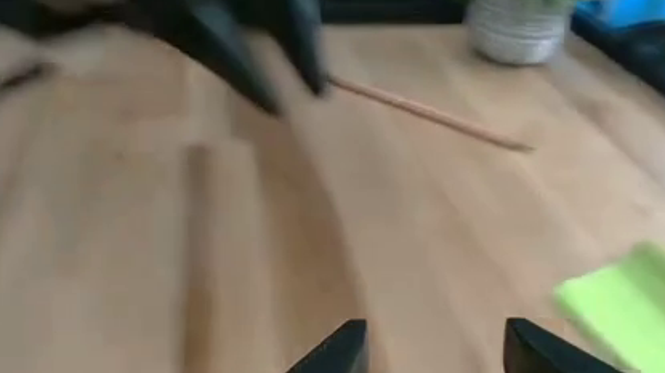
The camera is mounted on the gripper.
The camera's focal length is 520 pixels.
Robot self-check: advance 10 centimeters in gripper direction; still short of the thin wooden pencil @ (425, 111)? Answer yes or no.
Yes

How big a vertical shift, in the tool frame, aims the gripper at the thin wooden pencil @ (425, 111)?
1.3 centimeters up

